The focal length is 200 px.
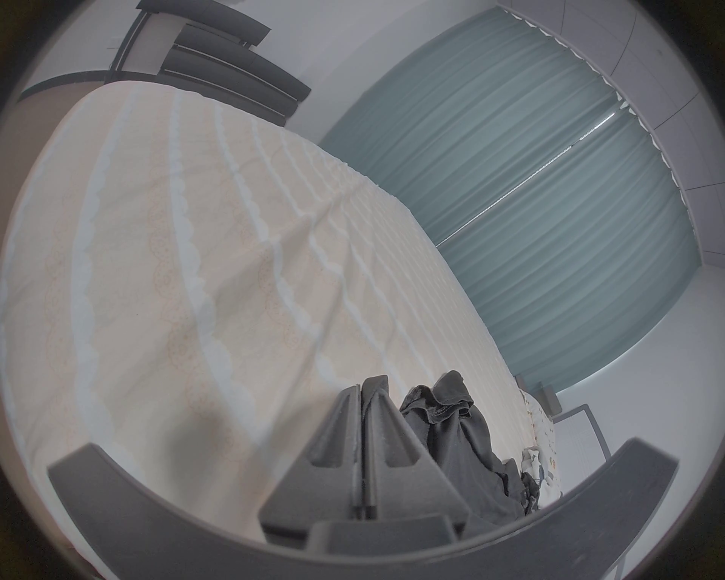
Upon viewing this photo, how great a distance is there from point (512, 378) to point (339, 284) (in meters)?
1.406

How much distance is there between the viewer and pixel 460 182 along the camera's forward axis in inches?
50.80

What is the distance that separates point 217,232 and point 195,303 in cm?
7.1

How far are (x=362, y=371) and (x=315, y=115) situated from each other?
225.4cm

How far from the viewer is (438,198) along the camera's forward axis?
140.2 cm

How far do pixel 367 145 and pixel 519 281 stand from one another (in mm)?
1749

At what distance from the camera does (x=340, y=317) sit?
19.6 cm

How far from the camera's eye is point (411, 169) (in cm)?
145.2

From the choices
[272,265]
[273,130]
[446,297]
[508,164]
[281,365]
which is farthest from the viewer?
[508,164]

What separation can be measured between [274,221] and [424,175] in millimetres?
1606

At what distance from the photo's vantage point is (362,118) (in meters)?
1.525

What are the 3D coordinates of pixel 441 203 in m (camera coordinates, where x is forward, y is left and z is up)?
(1.401, -0.626, 0.684)

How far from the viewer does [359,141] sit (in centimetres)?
160.1

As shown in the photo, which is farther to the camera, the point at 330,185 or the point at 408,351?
the point at 330,185

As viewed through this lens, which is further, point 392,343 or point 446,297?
point 446,297

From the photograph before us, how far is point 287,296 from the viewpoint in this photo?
0.161 meters

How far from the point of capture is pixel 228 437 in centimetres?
7.6

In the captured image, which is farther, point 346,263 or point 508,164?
point 508,164

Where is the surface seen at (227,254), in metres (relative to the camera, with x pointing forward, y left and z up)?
(0.136, 0.106, 0.028)

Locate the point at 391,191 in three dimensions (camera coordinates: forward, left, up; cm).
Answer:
(157.5, -25.6, 85.6)

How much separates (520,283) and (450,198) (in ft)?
2.772

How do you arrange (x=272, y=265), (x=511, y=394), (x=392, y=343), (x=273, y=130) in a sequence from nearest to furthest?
(x=272, y=265)
(x=392, y=343)
(x=273, y=130)
(x=511, y=394)

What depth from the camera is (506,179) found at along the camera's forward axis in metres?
1.117
